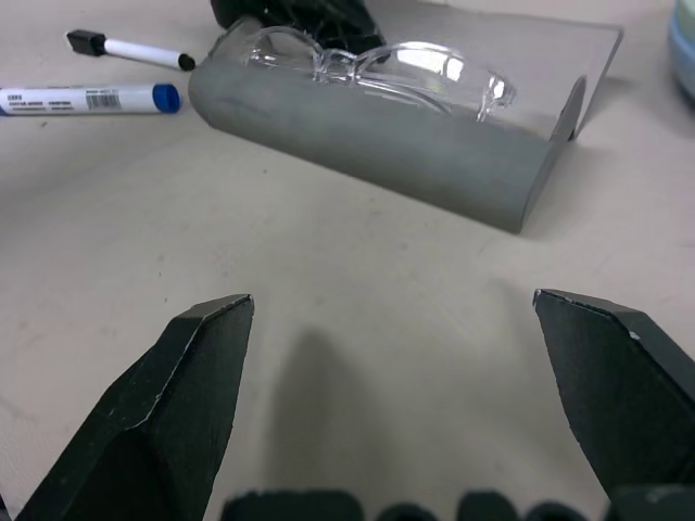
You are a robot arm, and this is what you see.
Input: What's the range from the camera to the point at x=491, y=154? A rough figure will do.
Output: It's roughly 13 centimeters from the lens.
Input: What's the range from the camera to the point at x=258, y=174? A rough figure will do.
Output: It's roughly 17 centimeters from the lens.
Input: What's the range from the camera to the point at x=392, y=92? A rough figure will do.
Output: It's roughly 16 centimeters from the lens.
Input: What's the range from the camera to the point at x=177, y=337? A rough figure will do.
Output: It's roughly 7 centimeters from the lens.
